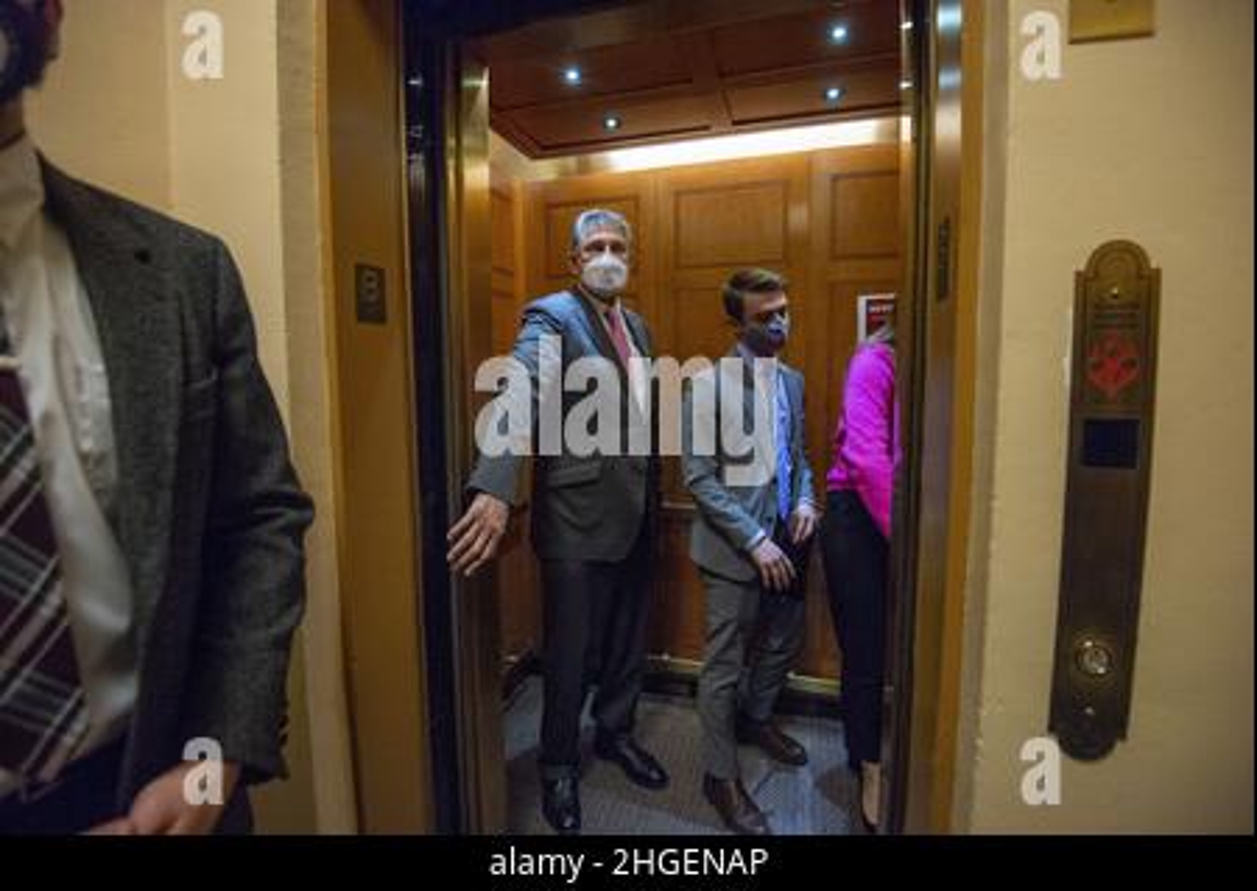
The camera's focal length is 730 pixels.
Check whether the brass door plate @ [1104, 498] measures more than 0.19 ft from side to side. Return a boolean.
true
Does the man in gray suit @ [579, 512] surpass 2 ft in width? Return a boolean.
false
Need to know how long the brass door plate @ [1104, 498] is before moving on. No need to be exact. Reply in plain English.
Measured end to end, the brass door plate @ [1104, 498] is approximately 2 ft.
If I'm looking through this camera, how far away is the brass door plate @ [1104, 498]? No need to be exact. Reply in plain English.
Relative to the camera, the brass door plate @ [1104, 498] sits at a depth of 3 ft.
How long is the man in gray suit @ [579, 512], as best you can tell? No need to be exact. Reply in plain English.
Along its longest axis, the man in gray suit @ [579, 512] measures 5 ft.
